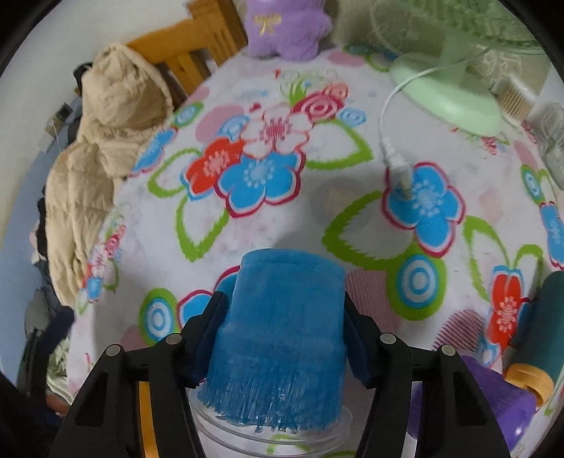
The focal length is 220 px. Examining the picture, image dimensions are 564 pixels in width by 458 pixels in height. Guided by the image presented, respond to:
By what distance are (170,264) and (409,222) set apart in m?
0.195

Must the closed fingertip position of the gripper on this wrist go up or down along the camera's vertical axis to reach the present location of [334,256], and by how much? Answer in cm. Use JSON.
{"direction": "up", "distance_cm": 2.6}

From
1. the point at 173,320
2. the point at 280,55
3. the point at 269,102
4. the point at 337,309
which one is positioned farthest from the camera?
the point at 280,55

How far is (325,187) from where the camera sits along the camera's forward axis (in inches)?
6.34

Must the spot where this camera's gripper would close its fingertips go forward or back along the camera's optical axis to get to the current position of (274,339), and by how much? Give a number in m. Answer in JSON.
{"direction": "back", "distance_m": 0.058}

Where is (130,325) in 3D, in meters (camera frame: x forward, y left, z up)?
(0.161, 0.144, -0.081)

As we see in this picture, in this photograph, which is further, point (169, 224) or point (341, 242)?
point (169, 224)

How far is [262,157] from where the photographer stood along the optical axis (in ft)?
0.601

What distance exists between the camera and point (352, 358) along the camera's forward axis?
2.98 inches

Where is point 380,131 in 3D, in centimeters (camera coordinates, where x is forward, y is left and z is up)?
(16.8, -9.2, 10.2)

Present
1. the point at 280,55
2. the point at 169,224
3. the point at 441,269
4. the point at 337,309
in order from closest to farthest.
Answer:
1. the point at 337,309
2. the point at 441,269
3. the point at 169,224
4. the point at 280,55

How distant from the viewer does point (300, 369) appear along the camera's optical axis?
0.066m

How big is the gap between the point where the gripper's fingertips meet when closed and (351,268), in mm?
51

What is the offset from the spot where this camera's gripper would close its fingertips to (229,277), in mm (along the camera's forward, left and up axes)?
(26, 38, 10)

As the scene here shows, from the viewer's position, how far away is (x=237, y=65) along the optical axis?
0.860 ft

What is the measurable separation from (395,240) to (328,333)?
0.308 feet

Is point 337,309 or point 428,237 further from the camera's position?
point 428,237

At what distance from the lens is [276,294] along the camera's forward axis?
80 mm

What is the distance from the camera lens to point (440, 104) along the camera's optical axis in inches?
6.03

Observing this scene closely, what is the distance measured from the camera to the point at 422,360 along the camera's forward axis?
0.202 feet

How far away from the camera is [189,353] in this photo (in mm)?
68

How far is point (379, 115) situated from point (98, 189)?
48.0 cm

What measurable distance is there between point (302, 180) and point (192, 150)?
0.426 ft

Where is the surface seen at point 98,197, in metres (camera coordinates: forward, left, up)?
(0.303, 0.350, 0.084)

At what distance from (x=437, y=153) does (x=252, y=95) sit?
0.215m

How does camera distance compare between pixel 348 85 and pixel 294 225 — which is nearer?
pixel 294 225

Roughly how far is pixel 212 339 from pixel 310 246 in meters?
0.092
